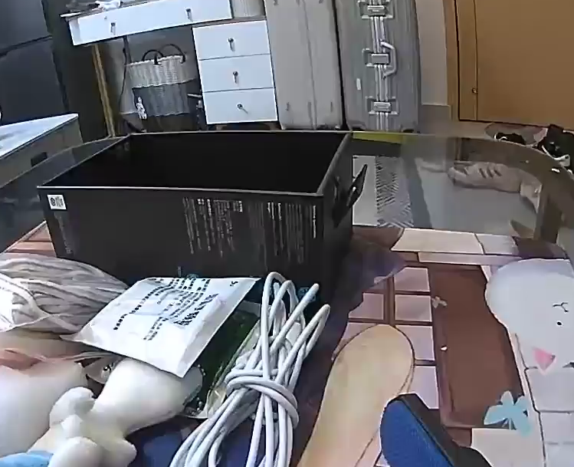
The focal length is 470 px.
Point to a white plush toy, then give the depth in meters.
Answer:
(105, 419), 0.156 meters

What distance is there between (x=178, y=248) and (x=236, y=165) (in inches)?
4.16

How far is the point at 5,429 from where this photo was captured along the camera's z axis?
0.478ft

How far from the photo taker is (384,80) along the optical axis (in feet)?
6.30

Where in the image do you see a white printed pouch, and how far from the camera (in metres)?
[166, 320], 0.202 metres

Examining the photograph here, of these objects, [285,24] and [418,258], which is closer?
[418,258]

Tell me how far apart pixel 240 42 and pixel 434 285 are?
1.95 m

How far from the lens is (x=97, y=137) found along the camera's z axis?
2.41m

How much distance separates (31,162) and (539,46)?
2446 mm

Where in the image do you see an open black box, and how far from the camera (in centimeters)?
(203, 205), 23.5 centimeters

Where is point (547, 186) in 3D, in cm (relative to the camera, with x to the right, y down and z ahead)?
(28.4, -5.3, 45.0)

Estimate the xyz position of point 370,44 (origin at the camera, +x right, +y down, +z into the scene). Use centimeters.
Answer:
(37.9, -79.3, 186.4)

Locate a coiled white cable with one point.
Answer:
(241,427)

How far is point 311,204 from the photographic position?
0.22 metres

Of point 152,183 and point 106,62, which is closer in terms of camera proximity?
point 152,183

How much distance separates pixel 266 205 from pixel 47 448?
0.476ft

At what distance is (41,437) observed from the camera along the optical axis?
152 mm

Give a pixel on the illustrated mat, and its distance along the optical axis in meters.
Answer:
(510, 350), 0.222 meters

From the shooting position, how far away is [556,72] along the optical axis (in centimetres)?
217.2

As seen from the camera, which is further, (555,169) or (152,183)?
(555,169)

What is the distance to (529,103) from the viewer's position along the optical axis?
90.21 inches

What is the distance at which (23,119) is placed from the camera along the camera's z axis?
2.25m
